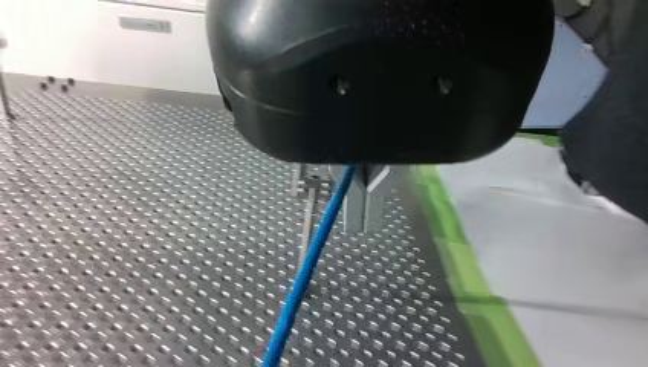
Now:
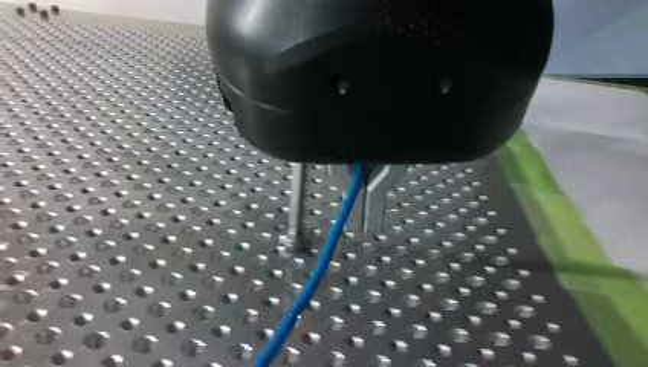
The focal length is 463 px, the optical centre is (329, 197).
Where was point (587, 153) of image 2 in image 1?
[488, 206]
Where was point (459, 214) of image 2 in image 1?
[400, 263]
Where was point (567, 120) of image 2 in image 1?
[478, 175]
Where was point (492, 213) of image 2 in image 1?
[421, 261]
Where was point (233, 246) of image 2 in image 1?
[262, 296]
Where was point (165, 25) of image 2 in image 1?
[164, 92]
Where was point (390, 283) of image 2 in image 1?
[359, 315]
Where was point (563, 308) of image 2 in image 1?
[459, 325]
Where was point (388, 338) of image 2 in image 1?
[360, 349]
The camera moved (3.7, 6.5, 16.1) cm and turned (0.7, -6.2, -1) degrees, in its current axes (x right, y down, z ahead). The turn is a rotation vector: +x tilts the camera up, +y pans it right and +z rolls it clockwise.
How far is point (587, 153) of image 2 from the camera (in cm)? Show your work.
Match in image 1: (488, 206)
Lens distortion: small
Corrected for the turn = (488, 206) rotated by (-0.7, 6.2, 1) degrees = (546, 216)
Disparity in y = 216 - 153 = 63 px
Pixels from centre = 216 - 197 = 19 px
Depth = (focal length · move down - pixels from centre · move ahead) / disparity = (463 · 6.5 - 19 · 16.1) / 63 = (3009.5 - 305.9) / 63 = 2703.6 / 63 = 42.9 cm
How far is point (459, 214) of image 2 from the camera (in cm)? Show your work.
Match in image 1: (400, 263)
Lens distortion: small
Corrected for the turn = (400, 263) rotated by (-0.7, 6.2, 1) degrees = (451, 272)
Disparity in y = 272 - 214 = 58 px
Pixels from centre = 272 - 197 = 75 px
Depth = (focal length · move down - pixels from centre · move ahead) / disparity = (463 · 6.5 - 75 · 16.1) / 58 = (3009.5 - 1207.5) / 58 = 1802 / 58 = 31.1 cm
